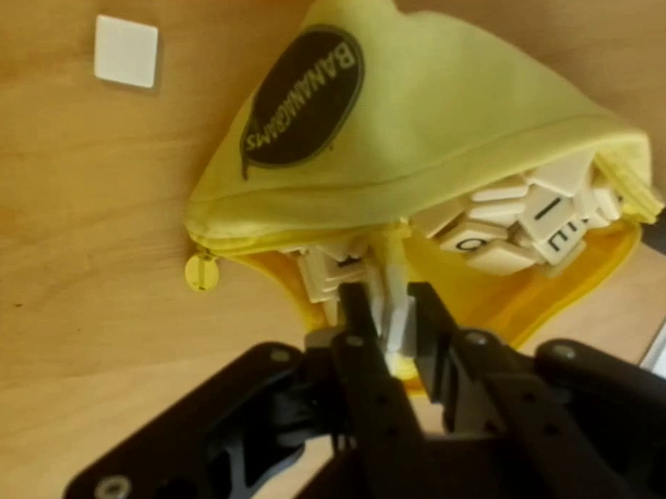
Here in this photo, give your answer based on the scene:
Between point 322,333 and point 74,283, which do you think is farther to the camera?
point 74,283

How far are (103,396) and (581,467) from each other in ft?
0.67

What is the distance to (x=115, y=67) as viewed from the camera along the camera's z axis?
0.16m

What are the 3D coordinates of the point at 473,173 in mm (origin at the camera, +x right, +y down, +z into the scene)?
(37, -20, 143)

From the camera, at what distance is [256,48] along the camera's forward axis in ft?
0.57

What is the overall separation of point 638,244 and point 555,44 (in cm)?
8.5

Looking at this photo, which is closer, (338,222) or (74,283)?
(338,222)

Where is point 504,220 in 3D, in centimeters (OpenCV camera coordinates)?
(6.0, -1.0, 19.0)

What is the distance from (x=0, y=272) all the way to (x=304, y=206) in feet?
0.42

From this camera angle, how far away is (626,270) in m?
0.24

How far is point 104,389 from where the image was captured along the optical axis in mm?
226

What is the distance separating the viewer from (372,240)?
0.502 feet

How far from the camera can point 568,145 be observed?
0.15 metres

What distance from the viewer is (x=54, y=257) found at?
0.636 feet

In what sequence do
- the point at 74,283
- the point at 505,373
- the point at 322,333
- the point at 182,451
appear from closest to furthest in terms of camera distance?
the point at 182,451 → the point at 505,373 → the point at 322,333 → the point at 74,283

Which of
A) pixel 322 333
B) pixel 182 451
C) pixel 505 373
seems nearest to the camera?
pixel 182 451

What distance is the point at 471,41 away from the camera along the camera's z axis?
14.8 cm

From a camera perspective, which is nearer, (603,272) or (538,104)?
(538,104)

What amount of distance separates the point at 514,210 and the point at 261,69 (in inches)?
3.85

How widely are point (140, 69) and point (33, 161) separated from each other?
5.2 centimetres

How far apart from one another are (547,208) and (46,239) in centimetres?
18.1

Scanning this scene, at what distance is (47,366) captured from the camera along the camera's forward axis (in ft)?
0.71

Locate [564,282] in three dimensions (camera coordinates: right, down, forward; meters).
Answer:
(0.092, 0.013, 0.217)
